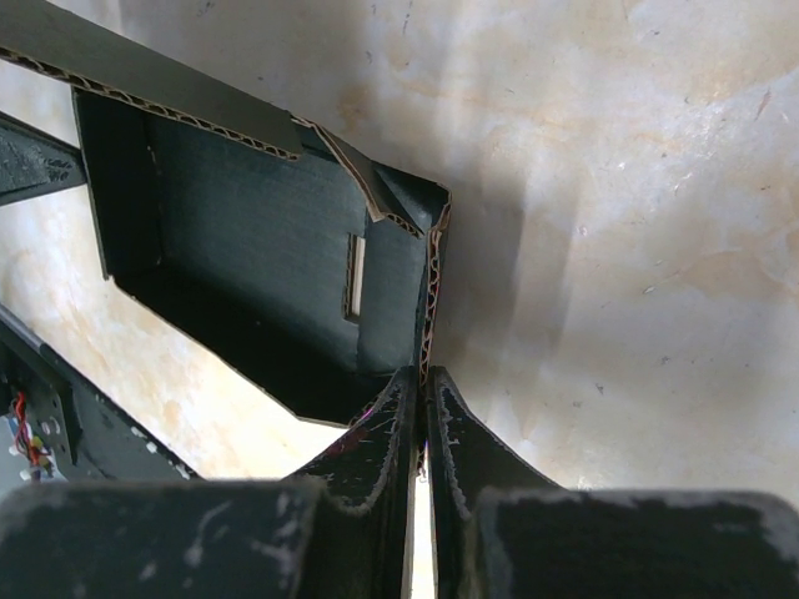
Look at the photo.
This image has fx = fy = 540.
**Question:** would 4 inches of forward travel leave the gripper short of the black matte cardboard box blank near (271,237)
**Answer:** no

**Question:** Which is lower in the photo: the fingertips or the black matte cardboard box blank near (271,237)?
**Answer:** the fingertips

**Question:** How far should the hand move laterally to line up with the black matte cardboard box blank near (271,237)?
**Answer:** left: 2.2 inches

